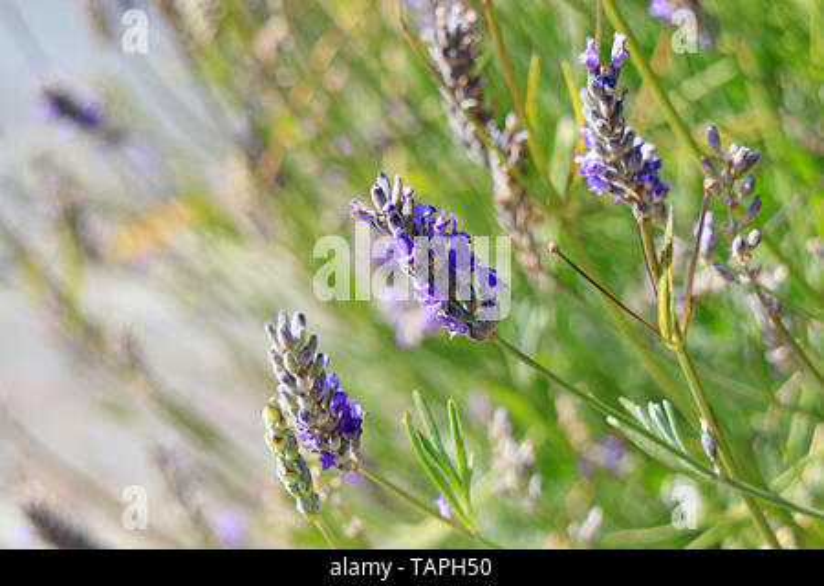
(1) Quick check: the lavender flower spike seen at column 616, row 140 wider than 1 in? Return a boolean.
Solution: false
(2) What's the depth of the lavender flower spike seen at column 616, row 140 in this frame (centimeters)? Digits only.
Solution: 27.9
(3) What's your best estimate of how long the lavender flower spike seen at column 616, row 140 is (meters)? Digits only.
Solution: 0.038
